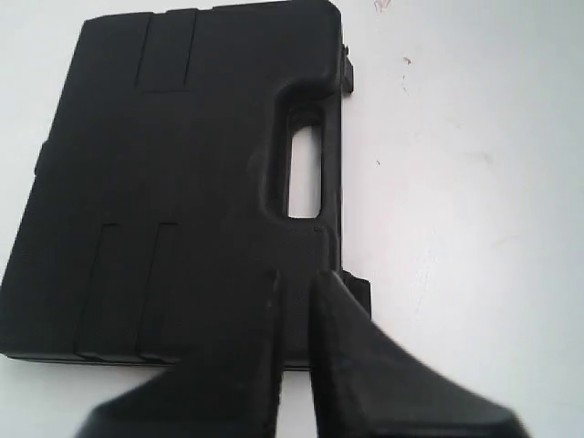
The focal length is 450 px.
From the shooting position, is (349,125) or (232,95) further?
(349,125)

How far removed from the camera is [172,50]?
1.166ft

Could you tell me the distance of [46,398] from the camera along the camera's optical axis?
0.309 m

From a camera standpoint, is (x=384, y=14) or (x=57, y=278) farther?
(x=384, y=14)

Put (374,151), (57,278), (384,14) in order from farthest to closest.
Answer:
(384,14)
(374,151)
(57,278)

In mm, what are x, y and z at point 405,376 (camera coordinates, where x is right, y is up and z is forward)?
(17, -26, 68)

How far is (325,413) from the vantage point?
0.084 meters

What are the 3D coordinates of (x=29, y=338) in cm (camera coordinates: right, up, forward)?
(-15.8, -8.3, 27.5)

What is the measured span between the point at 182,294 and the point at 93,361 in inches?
3.29

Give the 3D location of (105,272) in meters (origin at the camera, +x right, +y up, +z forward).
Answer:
(-0.117, -0.045, 0.285)

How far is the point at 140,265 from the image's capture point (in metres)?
0.283

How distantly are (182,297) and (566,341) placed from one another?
239 millimetres

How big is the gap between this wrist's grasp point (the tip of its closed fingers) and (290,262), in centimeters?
15.0

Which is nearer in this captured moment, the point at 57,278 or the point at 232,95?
the point at 57,278

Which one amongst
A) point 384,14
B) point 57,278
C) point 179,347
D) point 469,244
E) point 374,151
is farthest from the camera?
point 384,14

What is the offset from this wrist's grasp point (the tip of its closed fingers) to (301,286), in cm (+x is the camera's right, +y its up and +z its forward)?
(0.5, -1.7, 14.1)

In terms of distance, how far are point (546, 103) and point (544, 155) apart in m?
0.047

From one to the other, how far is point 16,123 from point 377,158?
32.9 cm

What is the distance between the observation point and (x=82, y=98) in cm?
34.8

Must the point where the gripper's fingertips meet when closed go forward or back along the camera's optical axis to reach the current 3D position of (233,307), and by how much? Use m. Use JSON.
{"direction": "forward", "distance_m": 0.143}

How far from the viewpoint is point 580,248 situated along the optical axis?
306mm

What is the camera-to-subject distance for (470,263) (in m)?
0.311

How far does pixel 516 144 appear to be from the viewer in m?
0.344

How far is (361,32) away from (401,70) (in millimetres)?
56

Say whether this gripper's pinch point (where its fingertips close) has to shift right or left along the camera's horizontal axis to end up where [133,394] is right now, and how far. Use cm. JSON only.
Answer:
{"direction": "left", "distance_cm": 2.3}

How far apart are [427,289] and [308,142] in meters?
0.146

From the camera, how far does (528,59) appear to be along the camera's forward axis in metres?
0.373
